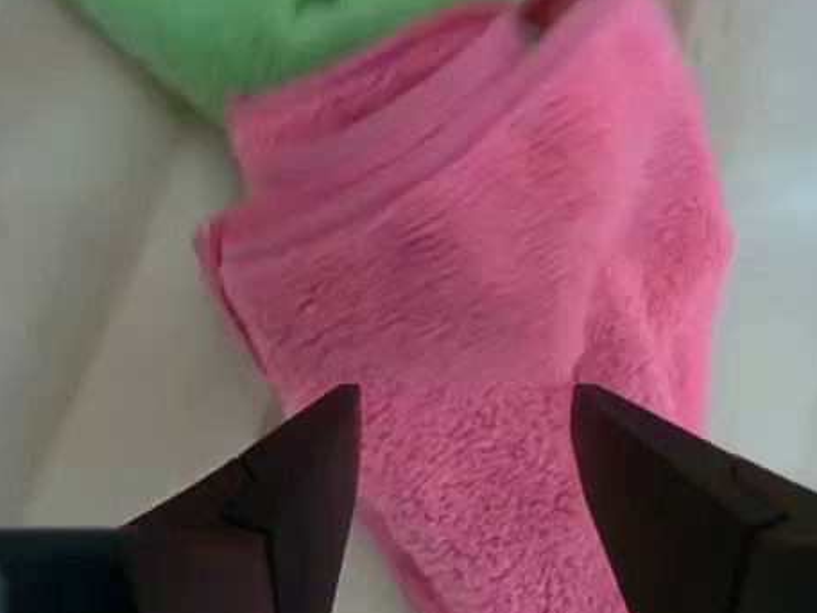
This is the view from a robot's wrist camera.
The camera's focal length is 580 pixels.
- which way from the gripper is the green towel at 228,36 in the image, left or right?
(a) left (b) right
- a
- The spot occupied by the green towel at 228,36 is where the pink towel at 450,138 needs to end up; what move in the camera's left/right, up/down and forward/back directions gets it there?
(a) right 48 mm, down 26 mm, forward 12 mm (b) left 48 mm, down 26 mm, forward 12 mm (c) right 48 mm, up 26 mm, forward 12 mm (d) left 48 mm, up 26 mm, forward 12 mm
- d
